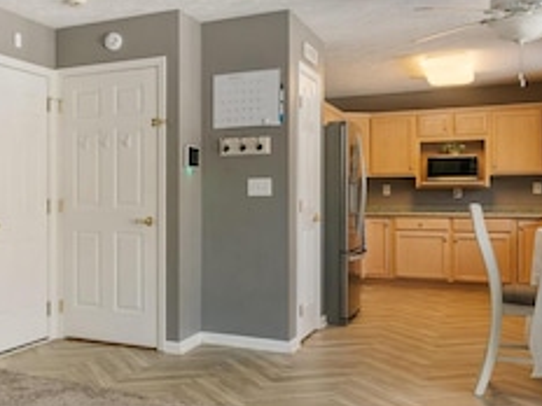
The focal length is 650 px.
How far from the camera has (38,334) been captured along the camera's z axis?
14.8 ft

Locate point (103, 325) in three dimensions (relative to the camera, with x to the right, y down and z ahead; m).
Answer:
(-1.23, 0.91, 4.64)

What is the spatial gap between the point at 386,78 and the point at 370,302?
2.43 metres

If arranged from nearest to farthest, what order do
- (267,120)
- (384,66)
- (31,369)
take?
(31,369), (267,120), (384,66)

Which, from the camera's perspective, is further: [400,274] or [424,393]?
[400,274]

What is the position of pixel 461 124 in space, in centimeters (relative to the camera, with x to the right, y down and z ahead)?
(209, -93, 856)

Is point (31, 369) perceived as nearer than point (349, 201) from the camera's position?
Yes

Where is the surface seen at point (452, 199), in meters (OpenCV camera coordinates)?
(2.09, -0.05, 9.02)

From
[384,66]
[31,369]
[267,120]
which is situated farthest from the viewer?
[384,66]

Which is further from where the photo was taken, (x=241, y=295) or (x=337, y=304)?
(x=337, y=304)

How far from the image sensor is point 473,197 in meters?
9.00

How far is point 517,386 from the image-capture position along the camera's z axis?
4281 millimetres

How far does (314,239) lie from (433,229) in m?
3.44

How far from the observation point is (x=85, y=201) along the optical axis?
467cm

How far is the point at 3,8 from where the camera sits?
4133 mm

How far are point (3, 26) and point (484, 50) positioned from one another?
4.18m

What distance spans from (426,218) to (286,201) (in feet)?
14.0

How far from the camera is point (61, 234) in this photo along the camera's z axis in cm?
472

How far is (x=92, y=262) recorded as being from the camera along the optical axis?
4.66m

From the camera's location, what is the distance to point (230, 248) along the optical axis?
4.79 m

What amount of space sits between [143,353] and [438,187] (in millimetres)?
5541

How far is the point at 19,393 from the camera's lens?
11.0 feet

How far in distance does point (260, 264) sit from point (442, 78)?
311 cm
